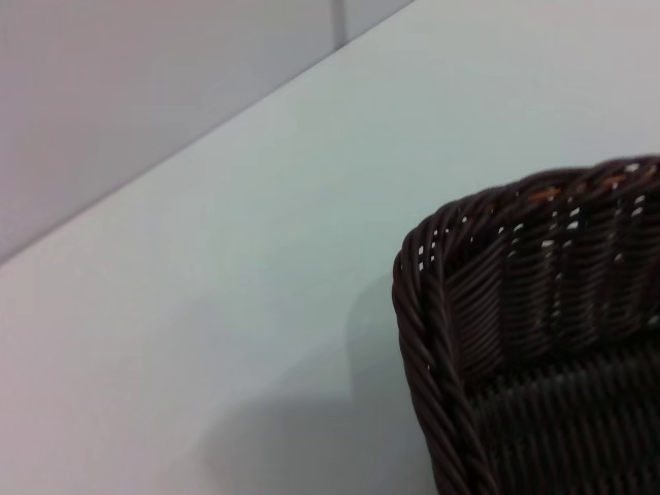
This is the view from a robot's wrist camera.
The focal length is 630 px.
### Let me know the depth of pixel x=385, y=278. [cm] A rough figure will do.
34 cm

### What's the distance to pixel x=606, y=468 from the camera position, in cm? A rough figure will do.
28 cm

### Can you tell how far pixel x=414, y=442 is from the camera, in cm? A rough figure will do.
30 cm

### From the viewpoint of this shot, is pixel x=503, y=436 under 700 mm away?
yep

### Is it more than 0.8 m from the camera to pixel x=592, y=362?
nope

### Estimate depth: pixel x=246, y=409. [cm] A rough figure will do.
31 cm

